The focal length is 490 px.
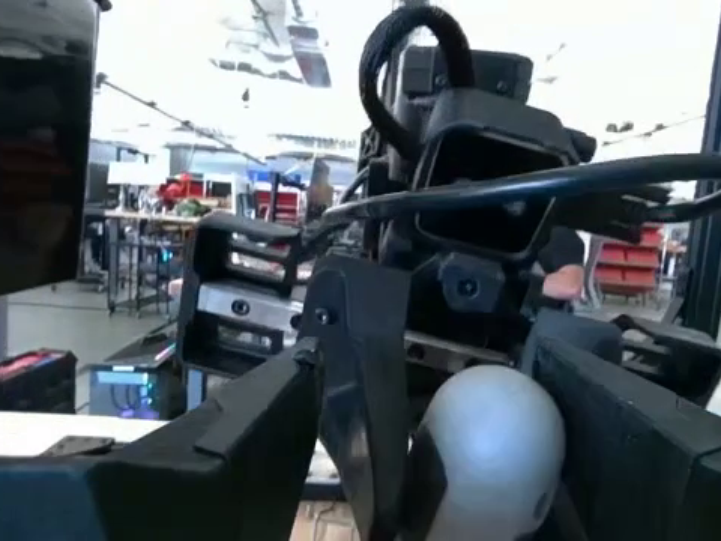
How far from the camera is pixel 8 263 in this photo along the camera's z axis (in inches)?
8.27

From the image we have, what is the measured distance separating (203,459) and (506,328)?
0.428ft

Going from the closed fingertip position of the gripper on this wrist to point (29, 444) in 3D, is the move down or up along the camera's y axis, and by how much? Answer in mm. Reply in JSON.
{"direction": "down", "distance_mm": 198}

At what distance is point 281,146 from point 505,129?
5.066 metres

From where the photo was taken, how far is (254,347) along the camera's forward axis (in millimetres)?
183

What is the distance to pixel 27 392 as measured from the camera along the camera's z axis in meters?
2.009

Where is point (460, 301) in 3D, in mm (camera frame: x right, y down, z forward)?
(34, 10, 165)

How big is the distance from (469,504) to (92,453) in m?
0.639

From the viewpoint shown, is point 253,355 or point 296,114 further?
point 296,114

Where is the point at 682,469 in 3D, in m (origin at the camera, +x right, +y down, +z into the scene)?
(0.041, 0.025, 0.058)

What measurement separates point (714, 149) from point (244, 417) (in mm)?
625

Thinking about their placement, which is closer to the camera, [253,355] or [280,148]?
[253,355]

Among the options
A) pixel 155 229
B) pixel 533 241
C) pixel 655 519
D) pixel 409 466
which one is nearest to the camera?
pixel 655 519

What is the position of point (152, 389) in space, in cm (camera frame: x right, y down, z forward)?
(-76.5, 44.1, 183.7)

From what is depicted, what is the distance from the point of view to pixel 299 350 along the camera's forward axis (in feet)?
0.319

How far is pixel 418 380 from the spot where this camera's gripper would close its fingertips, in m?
0.062

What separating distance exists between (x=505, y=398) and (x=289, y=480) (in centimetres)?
4.0

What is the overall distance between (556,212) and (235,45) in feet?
17.409

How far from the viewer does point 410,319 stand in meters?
0.169

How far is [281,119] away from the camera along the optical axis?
4.961 meters

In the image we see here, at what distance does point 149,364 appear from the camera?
6.052 feet

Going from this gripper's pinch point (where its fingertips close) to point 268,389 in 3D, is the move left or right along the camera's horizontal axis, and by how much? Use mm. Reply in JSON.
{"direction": "left", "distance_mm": 31}

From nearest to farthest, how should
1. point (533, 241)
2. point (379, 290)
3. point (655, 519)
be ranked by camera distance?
point (655, 519)
point (379, 290)
point (533, 241)

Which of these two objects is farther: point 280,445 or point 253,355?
point 253,355

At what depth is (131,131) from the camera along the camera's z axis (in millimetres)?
4970

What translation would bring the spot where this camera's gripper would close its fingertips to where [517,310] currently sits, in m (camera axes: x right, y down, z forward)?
(0.038, -0.006, 0.059)

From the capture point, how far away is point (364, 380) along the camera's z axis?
0.121 metres
